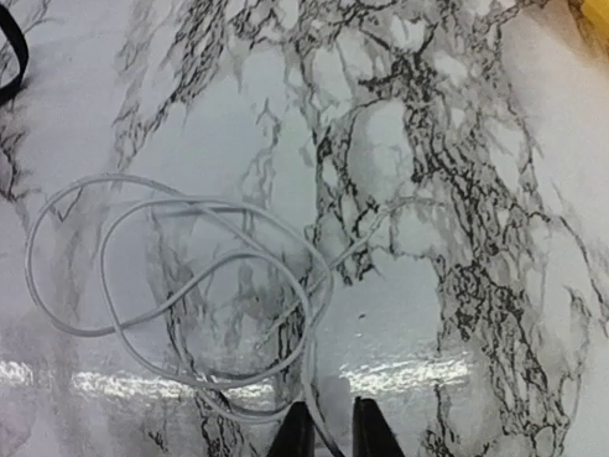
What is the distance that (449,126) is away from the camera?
0.148 metres

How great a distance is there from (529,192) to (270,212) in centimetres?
9.3

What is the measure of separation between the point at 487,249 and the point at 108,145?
141 mm

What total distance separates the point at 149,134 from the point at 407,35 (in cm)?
11.0

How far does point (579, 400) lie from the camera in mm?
119

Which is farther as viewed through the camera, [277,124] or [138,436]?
[277,124]

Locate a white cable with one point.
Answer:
[172, 286]

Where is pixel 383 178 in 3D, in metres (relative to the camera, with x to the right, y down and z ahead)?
(0.027, -0.017, 0.142)

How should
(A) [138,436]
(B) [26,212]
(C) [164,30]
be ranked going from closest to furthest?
(A) [138,436], (B) [26,212], (C) [164,30]

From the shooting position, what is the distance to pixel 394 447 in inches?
2.85

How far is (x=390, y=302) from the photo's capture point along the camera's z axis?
0.131m

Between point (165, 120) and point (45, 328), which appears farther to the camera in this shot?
point (165, 120)

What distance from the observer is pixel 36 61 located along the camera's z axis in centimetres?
16.0

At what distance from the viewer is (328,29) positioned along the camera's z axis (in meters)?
0.161

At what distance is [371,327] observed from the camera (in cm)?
12.9

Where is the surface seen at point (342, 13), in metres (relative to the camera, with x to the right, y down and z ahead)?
(0.015, -0.090, 0.163)

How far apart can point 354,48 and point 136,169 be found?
0.312ft

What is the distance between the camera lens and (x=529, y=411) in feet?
0.392
